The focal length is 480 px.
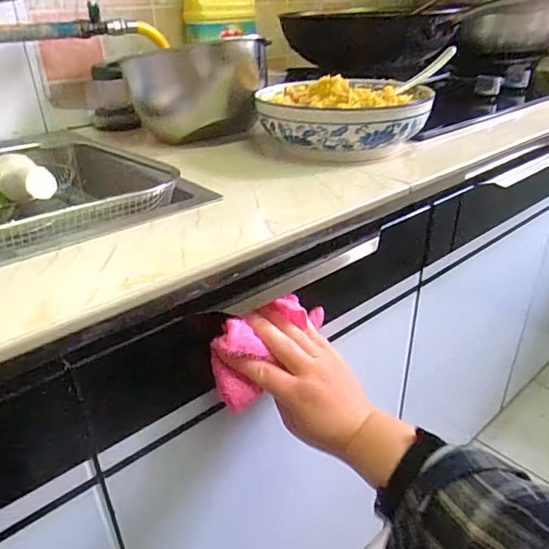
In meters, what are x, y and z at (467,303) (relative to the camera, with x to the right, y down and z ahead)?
(0.476, 0.071, 1.185)

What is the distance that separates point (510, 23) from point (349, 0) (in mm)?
359

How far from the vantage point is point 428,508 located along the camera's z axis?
360 millimetres

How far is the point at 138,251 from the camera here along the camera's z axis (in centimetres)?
38.8

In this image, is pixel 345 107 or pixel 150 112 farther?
pixel 150 112

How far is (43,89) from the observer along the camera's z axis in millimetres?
776

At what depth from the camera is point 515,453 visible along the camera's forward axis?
1198 millimetres

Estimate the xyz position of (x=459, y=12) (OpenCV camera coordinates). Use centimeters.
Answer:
(27.8, -39.3, 72.1)

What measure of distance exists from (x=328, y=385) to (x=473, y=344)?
0.91 meters

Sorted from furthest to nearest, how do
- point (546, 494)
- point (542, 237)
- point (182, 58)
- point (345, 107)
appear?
point (542, 237) → point (182, 58) → point (345, 107) → point (546, 494)

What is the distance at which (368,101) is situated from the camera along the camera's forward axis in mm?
565

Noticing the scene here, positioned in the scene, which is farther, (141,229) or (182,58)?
(182,58)

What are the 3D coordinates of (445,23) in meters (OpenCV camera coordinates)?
(0.262, -0.385, 0.738)

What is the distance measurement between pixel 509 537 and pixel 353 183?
1.137 feet

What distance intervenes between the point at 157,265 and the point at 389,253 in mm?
326

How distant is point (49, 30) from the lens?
690 millimetres

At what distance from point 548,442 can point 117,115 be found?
1270 millimetres

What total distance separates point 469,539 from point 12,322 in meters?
0.34

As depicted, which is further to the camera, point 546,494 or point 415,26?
point 415,26

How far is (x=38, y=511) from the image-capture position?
0.37 metres

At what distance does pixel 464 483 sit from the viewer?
35.6 centimetres

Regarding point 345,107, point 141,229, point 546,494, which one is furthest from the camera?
point 345,107

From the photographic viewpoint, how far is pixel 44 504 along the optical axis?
1.211ft
